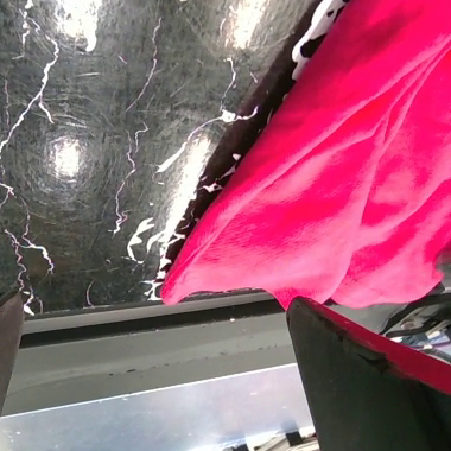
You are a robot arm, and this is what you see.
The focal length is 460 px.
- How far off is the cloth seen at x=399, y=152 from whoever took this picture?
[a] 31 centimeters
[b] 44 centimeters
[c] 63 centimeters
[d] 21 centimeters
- [d] 21 centimeters
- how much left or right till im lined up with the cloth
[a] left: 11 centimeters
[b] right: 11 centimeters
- [b] right: 11 centimeters
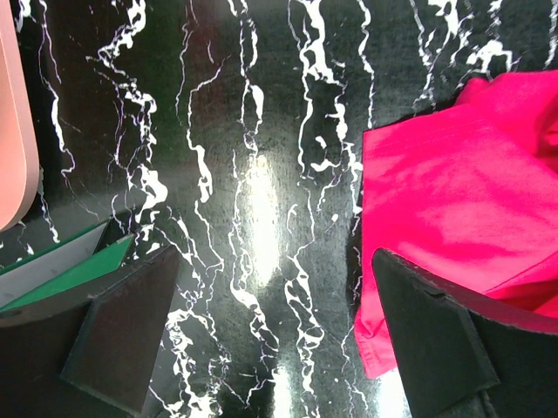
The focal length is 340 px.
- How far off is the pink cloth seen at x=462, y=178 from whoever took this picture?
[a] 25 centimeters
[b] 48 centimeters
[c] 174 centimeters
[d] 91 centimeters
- [a] 25 centimeters
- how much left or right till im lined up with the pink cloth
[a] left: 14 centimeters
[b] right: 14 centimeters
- [b] right: 14 centimeters
